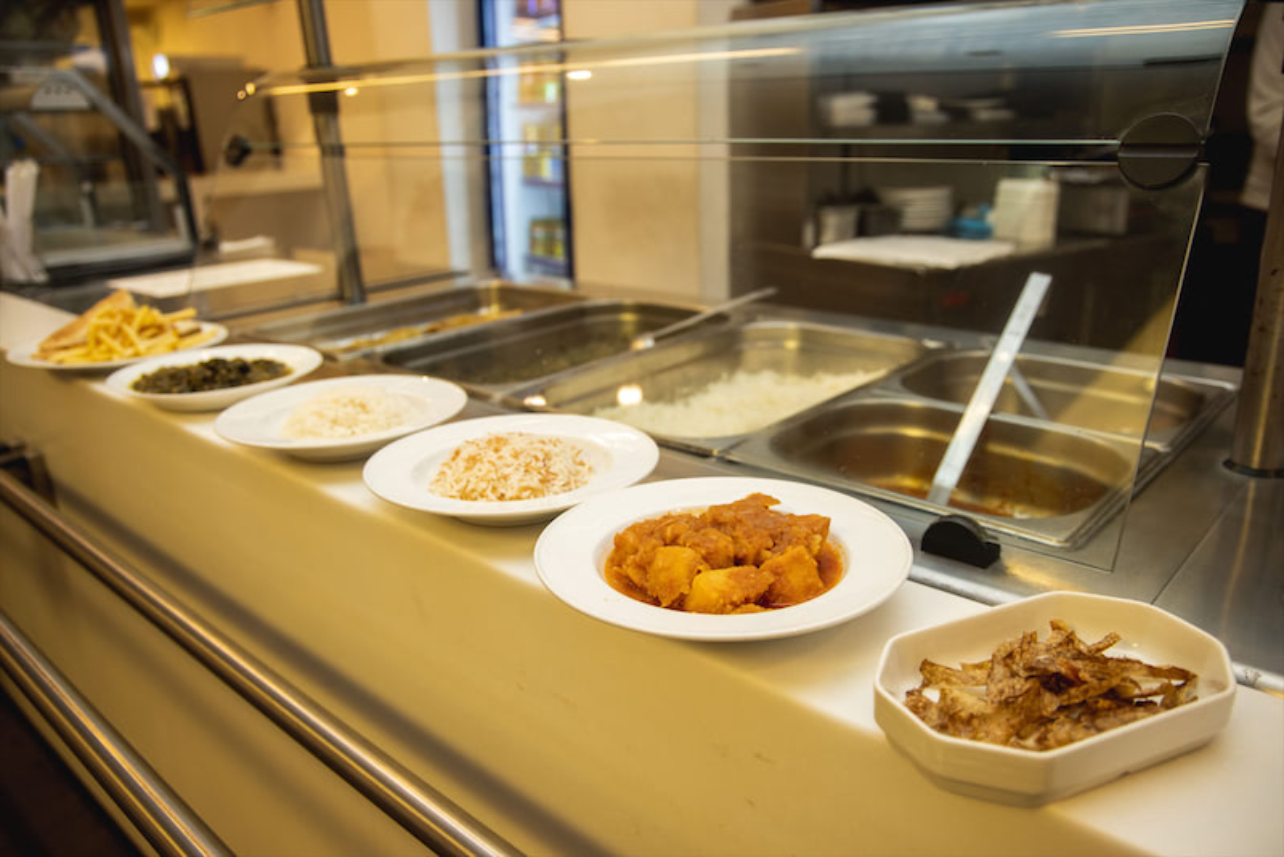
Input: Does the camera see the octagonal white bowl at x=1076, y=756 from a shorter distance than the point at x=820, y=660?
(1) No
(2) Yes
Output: (2) Yes
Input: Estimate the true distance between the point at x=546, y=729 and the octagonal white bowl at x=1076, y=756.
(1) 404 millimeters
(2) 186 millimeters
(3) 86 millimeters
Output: (1) 404 millimeters
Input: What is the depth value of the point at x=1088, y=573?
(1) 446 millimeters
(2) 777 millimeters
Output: (2) 777 millimeters
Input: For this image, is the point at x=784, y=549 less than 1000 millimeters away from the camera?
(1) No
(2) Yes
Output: (2) Yes
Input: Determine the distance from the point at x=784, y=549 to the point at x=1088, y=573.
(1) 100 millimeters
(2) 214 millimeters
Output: (2) 214 millimeters
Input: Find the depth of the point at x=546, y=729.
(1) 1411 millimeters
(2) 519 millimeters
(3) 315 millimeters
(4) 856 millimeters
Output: (4) 856 millimeters
